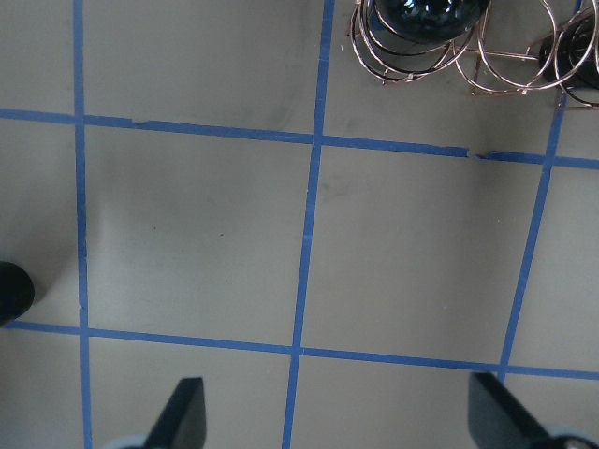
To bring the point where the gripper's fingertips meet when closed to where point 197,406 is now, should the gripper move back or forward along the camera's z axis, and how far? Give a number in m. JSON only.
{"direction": "back", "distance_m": 0.024}

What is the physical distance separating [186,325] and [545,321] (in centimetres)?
40.5

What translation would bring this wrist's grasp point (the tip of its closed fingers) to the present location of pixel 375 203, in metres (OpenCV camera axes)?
(0.064, -0.080, 0.297)

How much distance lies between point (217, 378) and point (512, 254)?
0.362 meters

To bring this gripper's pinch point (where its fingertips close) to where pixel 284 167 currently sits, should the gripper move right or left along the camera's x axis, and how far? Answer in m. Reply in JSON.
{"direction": "left", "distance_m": 0.033}

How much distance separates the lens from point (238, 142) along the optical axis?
44.6 centimetres

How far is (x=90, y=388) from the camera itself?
1.696 ft

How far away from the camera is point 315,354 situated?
49.9cm

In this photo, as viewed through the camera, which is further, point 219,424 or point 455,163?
point 219,424

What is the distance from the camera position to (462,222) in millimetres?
459

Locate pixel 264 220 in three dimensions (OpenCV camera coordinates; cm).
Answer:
(-4.3, -0.2, 46.4)

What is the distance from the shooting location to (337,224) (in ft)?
1.519

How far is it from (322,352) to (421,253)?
16.0 cm

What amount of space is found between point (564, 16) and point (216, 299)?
1.495 feet

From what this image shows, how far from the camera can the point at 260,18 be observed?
418mm

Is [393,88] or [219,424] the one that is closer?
[393,88]

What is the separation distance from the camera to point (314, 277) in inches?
18.80

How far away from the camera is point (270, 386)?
51.0cm

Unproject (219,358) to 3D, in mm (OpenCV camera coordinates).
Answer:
(-100, 160, 503)

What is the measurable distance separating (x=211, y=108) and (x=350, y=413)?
15.10 inches

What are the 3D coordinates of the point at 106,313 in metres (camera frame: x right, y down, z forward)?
(-0.227, 0.105, 0.494)

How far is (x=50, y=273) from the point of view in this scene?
484 millimetres

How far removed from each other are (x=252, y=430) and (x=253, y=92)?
0.395m

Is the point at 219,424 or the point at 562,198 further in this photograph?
the point at 219,424

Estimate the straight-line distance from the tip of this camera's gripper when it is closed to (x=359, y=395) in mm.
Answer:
383
